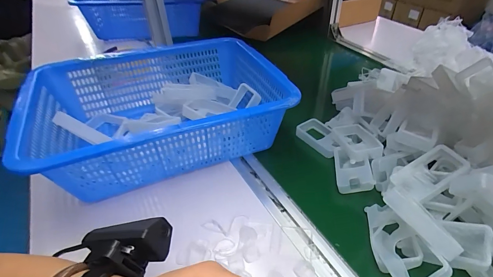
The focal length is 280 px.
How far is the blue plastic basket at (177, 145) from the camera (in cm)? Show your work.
Edges: (6, 140), (301, 95)
Physical size: about 52.6 cm
Apparent size = sqrt((301 - 6)^2 + (140 - 95)^2) = 298 px
Distance = focal length * physical size / apparent size = 280 * 52.6 / 298 = 49.4 cm
